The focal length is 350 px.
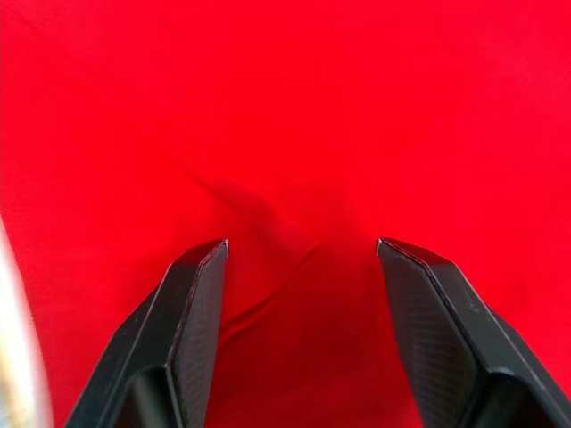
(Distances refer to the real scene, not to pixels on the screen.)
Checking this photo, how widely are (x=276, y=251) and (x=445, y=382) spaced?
0.183ft

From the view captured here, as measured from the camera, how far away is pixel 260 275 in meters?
0.103

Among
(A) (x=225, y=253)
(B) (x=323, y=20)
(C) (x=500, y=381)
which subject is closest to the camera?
(C) (x=500, y=381)

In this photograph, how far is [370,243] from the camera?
105 mm

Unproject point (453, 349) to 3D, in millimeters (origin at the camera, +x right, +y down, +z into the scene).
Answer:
(29, 24, 61)

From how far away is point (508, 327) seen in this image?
0.061 meters

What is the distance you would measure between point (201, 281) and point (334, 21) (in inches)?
4.29

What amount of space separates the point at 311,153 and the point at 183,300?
2.62 inches

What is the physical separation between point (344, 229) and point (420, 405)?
0.049 metres

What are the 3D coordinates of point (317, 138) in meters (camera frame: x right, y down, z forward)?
(0.010, -0.024, 0.117)

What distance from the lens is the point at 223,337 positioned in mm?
95

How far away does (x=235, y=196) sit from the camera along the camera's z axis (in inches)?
4.38

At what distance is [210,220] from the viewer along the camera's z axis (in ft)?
0.365

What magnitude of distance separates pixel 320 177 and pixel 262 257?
0.102 feet

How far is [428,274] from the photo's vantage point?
0.235ft

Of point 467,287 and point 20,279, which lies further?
point 20,279

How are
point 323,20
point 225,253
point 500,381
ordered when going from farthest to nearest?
point 323,20 > point 225,253 > point 500,381

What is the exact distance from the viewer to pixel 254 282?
0.334 ft

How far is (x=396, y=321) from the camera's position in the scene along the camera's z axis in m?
0.087

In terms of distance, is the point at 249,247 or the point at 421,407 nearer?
the point at 421,407

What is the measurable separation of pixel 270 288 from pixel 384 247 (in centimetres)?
3.4

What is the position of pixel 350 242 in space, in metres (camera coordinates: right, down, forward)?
(0.019, 0.009, 0.105)

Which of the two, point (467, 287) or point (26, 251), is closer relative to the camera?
point (467, 287)
